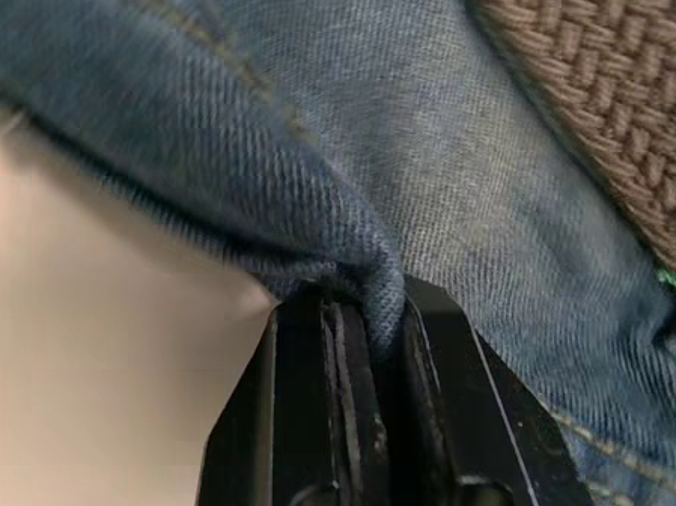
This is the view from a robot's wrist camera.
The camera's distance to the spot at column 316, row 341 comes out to seven centimetres.
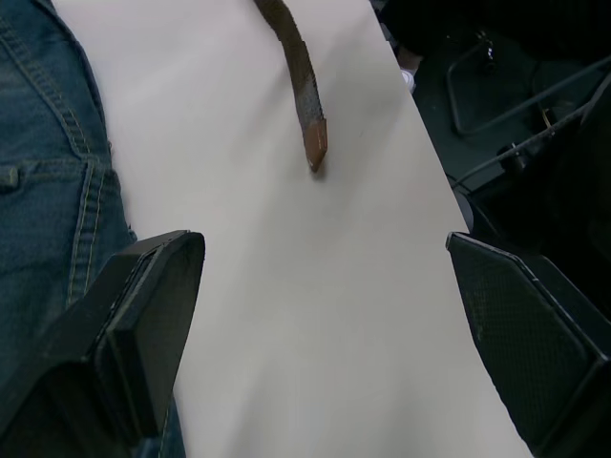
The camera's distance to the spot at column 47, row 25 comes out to thirty-six centimetres.
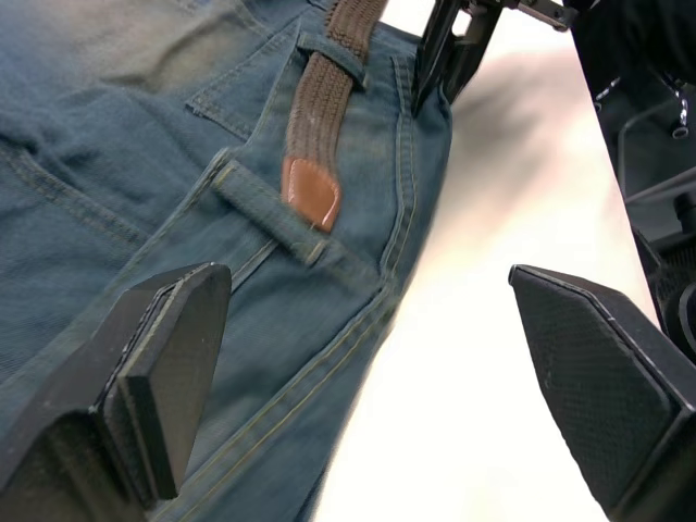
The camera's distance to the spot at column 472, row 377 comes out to twenty-three centimetres.
